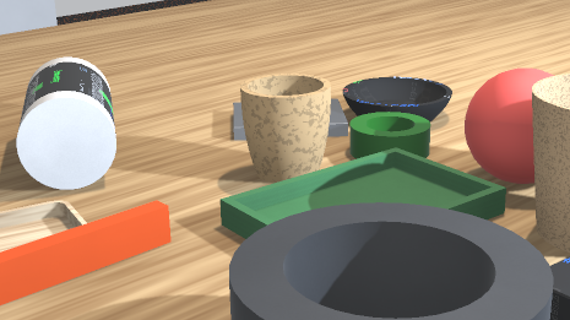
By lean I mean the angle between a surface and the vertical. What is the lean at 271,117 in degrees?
2 deg

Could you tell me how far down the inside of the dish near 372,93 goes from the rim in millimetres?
15 mm

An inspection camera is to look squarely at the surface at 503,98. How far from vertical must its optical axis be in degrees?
48 deg

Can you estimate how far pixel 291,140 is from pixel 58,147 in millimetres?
135 mm

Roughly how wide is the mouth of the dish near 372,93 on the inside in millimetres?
71 mm

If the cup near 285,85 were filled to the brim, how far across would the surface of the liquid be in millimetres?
45 mm

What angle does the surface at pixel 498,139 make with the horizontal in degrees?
88 deg

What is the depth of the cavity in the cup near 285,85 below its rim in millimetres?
53 mm

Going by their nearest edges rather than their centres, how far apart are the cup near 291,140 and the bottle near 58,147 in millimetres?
75 mm

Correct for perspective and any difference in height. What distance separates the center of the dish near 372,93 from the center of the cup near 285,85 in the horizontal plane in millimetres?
136 mm

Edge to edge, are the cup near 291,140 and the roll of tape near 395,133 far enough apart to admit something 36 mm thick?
No

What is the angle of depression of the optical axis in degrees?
20 deg

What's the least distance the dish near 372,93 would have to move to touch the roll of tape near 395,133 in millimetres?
11 mm

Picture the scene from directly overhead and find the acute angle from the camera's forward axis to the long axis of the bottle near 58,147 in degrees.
12 deg

